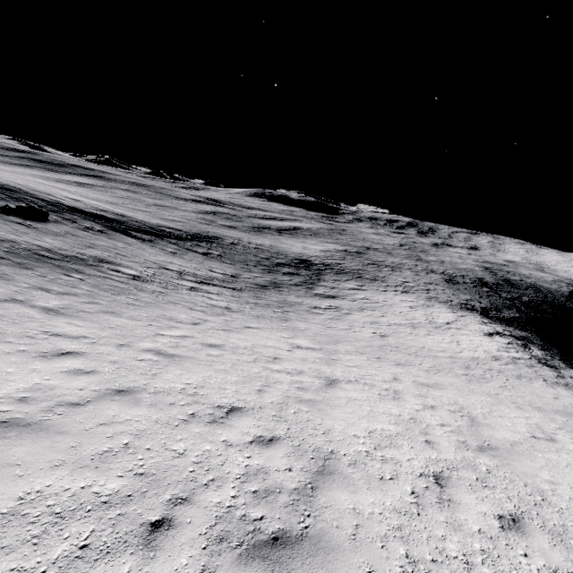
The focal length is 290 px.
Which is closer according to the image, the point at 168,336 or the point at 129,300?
the point at 168,336

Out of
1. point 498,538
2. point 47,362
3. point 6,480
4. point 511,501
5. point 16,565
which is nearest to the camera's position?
point 16,565

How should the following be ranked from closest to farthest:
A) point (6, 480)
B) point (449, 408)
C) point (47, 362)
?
point (6, 480), point (47, 362), point (449, 408)

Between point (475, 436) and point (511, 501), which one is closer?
point (511, 501)

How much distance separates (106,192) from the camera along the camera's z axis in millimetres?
57750

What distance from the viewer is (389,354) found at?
46.3 ft

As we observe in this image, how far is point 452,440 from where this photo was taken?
6.95 meters

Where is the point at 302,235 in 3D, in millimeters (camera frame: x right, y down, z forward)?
(3558, -11691, 65062)

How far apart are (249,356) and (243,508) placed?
604 centimetres

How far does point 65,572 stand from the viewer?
2559 millimetres

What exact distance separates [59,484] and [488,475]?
726cm

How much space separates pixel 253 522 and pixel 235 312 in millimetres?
13083

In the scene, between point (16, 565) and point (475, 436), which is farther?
point (475, 436)

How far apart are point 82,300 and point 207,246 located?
23198 mm

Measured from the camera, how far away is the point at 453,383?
11.4 metres

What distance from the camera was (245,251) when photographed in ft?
121

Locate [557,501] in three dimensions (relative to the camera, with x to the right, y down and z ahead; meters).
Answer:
(5.05, 4.01, 5.34)

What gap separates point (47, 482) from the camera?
11.1ft

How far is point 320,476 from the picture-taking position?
4.71 meters

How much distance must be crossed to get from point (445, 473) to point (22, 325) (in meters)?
10.4

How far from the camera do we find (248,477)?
4.29m

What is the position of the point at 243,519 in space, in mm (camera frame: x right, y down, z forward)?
(-539, 2897, 3559)

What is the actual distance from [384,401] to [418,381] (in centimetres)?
320
